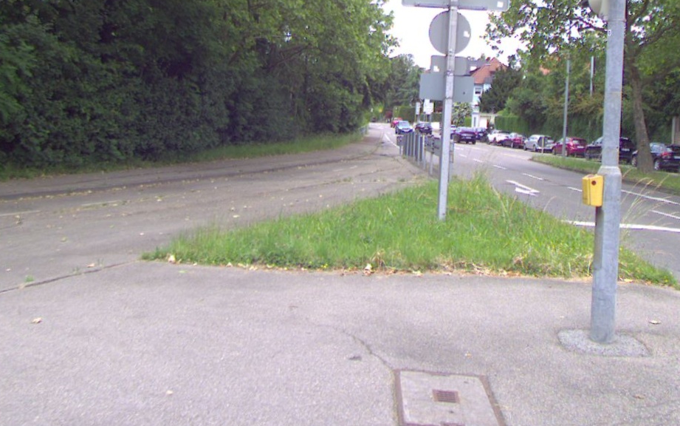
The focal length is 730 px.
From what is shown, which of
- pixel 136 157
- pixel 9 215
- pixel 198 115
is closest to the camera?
pixel 9 215

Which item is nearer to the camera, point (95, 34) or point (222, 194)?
point (222, 194)

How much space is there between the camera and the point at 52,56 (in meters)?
17.2

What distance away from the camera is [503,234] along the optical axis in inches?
319

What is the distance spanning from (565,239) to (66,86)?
14.2 meters

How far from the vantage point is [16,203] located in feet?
44.5

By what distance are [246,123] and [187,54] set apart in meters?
9.61

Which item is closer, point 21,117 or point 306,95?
point 21,117

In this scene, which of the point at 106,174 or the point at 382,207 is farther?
the point at 106,174

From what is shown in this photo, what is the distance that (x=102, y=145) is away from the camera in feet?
65.2

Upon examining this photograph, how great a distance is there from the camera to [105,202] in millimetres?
13493

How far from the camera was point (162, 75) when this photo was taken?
2306 cm

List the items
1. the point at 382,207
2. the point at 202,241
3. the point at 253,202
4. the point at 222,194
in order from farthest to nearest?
the point at 222,194, the point at 253,202, the point at 382,207, the point at 202,241

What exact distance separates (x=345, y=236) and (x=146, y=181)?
429 inches

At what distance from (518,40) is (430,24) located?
2159 cm

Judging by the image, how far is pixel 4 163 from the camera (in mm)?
17175

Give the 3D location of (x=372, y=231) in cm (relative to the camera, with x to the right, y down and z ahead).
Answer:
(37, 19, 843)

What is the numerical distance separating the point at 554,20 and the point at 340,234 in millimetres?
21928

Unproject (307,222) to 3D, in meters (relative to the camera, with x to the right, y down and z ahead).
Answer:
(-0.40, 0.11, 9.00)

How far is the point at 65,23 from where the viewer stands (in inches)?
725

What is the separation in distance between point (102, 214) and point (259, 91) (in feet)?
68.3

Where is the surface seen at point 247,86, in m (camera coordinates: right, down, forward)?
(-3.94, -5.16, 30.71)

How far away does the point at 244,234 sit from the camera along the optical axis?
8.17 m
